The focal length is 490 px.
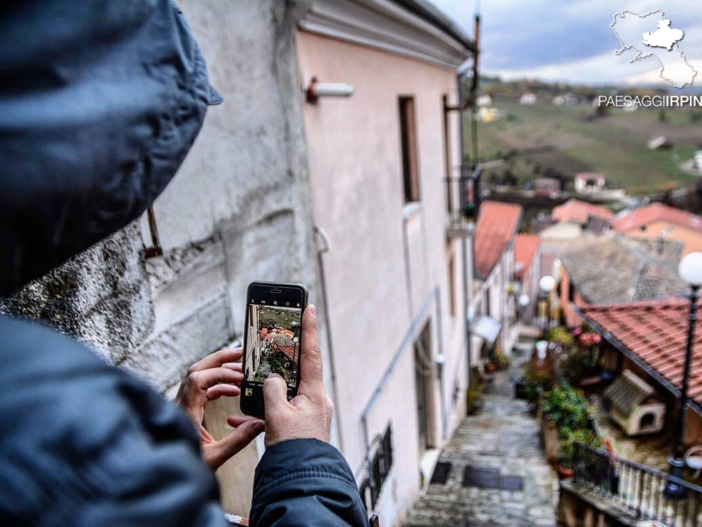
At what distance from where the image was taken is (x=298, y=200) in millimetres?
3282

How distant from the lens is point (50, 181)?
1.83 feet

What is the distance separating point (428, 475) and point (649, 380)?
17.3 feet

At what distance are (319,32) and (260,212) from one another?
1726mm

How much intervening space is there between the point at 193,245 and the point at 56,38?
5.34 ft

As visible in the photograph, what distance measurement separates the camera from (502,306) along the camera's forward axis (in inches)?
802

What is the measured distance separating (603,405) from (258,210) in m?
11.1

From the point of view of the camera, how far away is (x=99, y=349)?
4.90ft

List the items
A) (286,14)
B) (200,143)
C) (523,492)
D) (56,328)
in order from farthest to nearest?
(523,492), (286,14), (200,143), (56,328)

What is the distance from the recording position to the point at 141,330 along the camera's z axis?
5.67 feet

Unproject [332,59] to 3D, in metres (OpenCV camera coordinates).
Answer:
(-0.15, -1.65, 4.01)

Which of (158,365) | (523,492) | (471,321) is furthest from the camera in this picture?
(471,321)

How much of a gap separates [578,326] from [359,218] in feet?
49.8

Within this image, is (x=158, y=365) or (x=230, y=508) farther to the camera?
(x=230, y=508)

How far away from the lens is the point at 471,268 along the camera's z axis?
13.0 metres

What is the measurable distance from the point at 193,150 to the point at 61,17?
1.64 meters

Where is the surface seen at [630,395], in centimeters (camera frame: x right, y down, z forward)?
(561, 265, 986)

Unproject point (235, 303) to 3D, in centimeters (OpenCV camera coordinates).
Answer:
(-57, 20, 245)

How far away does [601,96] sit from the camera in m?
4.46

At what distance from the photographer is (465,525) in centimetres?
672

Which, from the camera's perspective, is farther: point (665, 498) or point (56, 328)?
point (665, 498)

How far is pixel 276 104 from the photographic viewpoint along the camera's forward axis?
2980 millimetres
